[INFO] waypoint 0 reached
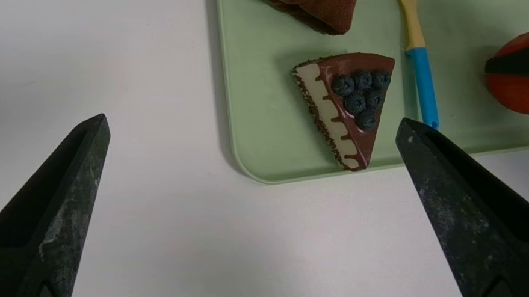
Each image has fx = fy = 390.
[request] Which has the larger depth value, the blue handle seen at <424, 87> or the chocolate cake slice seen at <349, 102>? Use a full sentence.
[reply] Out of the blue handle seen at <424, 87> and the chocolate cake slice seen at <349, 102>, the one further from the camera is the blue handle.
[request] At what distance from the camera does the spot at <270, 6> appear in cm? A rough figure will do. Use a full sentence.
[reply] In camera coordinates, the spot at <270, 6> has a depth of 33 centimetres.
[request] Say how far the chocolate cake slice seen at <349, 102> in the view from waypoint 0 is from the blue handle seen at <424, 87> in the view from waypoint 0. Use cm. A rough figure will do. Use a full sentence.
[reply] The distance of the chocolate cake slice seen at <349, 102> in the view from waypoint 0 from the blue handle seen at <424, 87> in the view from waypoint 0 is about 10 centimetres.
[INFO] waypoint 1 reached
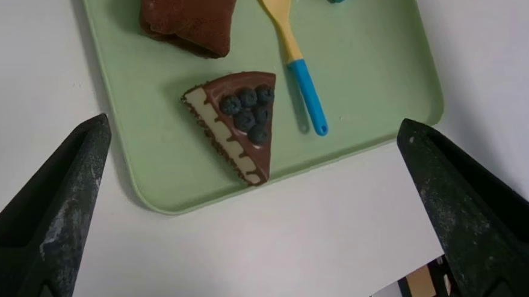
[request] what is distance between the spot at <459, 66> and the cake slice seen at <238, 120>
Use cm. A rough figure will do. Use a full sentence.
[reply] A string stretched from the spot at <459, 66> to the cake slice seen at <238, 120> would measure 37 centimetres.
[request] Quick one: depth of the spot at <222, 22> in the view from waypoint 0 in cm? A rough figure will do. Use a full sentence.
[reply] The spot at <222, 22> in the view from waypoint 0 lies at roughly 30 centimetres from the camera.
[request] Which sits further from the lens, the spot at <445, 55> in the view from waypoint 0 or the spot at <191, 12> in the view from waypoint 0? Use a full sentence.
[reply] Out of the spot at <191, 12> in the view from waypoint 0 and the spot at <445, 55> in the view from waypoint 0, the one further from the camera is the spot at <445, 55> in the view from waypoint 0.
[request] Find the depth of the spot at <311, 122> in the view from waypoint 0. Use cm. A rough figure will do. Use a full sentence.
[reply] The spot at <311, 122> in the view from waypoint 0 is at a depth of 34 centimetres.
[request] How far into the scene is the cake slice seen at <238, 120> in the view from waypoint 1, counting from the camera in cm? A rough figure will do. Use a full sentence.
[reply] The photo places the cake slice seen at <238, 120> in the view from waypoint 1 at a depth of 30 centimetres.
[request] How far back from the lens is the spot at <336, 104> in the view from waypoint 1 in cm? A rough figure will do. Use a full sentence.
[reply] By my estimate, the spot at <336, 104> in the view from waypoint 1 is 41 centimetres from the camera.
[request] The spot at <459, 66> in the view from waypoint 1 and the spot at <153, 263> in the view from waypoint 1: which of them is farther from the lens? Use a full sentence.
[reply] Ranking the spot at <459, 66> in the view from waypoint 1 and the spot at <153, 263> in the view from waypoint 1 by depth, the farther comes out as the spot at <459, 66> in the view from waypoint 1.
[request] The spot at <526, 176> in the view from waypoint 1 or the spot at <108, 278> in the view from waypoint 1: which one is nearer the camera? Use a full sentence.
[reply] Between the spot at <108, 278> in the view from waypoint 1 and the spot at <526, 176> in the view from waypoint 1, the nearer to the camera turns out to be the spot at <108, 278> in the view from waypoint 1.
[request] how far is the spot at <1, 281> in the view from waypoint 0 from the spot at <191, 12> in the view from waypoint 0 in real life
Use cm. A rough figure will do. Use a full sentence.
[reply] The direct distance between the spot at <191, 12> in the view from waypoint 0 and the spot at <1, 281> in the view from waypoint 0 works out to 28 centimetres.
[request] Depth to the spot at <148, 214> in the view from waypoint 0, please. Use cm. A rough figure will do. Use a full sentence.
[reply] Seen from the camera, the spot at <148, 214> in the view from waypoint 0 lies at a depth of 29 centimetres.
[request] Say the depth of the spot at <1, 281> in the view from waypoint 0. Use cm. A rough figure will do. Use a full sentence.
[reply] The spot at <1, 281> in the view from waypoint 0 has a depth from the camera of 6 centimetres.
